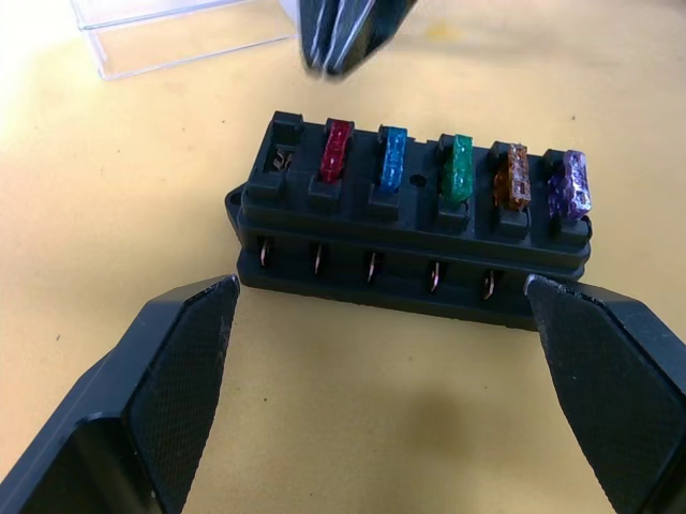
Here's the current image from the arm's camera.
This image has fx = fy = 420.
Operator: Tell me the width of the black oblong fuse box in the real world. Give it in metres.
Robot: 0.051
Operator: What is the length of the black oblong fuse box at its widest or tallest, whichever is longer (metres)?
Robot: 0.109
